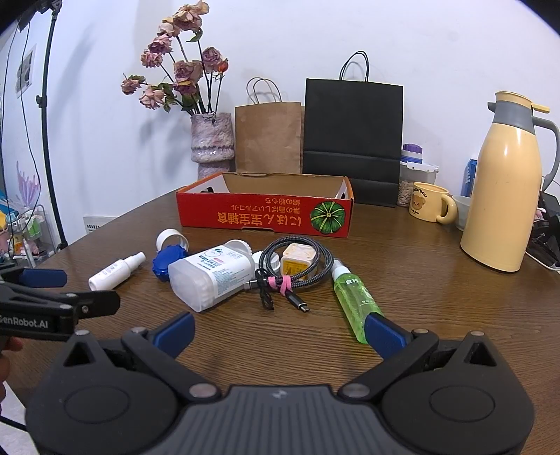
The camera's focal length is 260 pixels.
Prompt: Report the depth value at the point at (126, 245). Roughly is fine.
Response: 43 centimeters

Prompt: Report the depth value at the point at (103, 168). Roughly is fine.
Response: 96 centimeters

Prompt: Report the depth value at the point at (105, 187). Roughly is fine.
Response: 100 centimeters

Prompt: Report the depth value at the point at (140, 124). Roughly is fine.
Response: 83 centimeters

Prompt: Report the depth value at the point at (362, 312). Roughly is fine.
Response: 23 centimeters

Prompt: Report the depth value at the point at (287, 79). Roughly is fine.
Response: 66 centimeters

